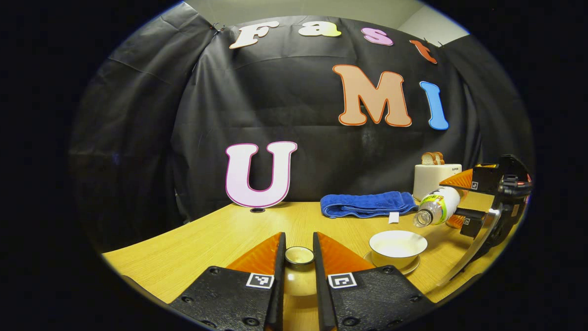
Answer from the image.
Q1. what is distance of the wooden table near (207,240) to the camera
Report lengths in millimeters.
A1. 267

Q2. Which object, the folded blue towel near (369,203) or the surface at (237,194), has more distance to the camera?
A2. surface at (237,194)

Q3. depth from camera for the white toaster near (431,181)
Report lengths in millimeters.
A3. 407

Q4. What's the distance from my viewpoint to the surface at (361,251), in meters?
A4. 0.223

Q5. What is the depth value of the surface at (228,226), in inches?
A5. 14.3

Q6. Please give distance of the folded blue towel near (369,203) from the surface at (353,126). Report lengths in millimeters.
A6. 346

